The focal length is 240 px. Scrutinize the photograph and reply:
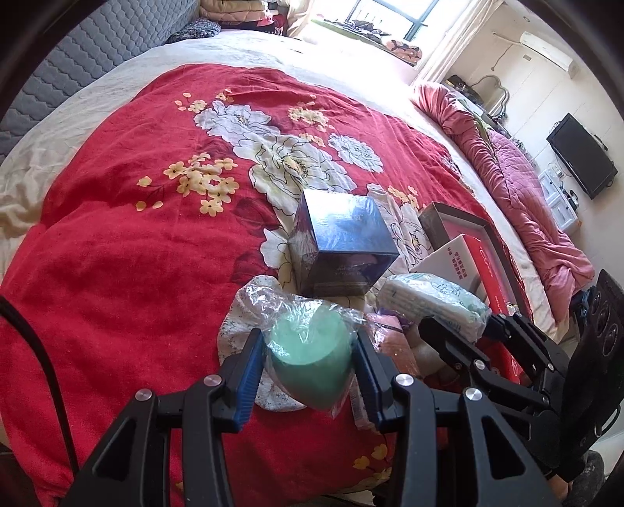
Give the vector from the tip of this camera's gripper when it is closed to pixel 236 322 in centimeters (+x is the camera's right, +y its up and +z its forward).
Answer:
(-5.2, -0.1, 3.4)

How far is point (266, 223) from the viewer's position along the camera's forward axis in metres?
0.25

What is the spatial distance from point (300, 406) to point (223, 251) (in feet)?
0.47

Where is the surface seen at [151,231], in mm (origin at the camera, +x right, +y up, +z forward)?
(-143, 37, 180)

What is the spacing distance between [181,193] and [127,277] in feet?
0.34

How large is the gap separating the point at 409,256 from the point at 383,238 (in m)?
0.11

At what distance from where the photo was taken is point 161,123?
0.812 ft

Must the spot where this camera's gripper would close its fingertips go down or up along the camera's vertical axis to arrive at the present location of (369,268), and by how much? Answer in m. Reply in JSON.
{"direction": "up", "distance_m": 0.039}

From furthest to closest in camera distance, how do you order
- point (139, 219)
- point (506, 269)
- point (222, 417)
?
point (506, 269), point (139, 219), point (222, 417)

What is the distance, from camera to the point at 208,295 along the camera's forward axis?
181mm

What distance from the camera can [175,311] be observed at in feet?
0.54

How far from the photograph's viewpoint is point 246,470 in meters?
0.13

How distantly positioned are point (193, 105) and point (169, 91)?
7.9 centimetres

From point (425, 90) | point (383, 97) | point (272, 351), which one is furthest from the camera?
point (425, 90)

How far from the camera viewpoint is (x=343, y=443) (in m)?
0.16

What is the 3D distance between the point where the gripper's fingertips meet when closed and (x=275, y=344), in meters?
0.03

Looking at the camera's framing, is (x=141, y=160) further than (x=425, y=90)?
No

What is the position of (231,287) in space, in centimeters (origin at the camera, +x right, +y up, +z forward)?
(-6.5, -1.2, 19.3)

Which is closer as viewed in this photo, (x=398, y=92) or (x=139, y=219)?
(x=139, y=219)

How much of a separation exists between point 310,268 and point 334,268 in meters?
0.02

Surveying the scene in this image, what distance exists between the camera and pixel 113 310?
0.14m

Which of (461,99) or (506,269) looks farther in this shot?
(461,99)

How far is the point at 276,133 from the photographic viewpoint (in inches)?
13.14

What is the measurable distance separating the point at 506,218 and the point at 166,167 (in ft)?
3.13

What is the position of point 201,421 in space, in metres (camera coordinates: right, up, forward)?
(-0.032, -0.044, 0.056)

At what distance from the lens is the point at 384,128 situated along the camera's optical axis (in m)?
0.51

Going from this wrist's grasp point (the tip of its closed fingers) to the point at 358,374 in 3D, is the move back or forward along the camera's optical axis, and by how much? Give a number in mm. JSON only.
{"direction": "back", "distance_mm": 35}
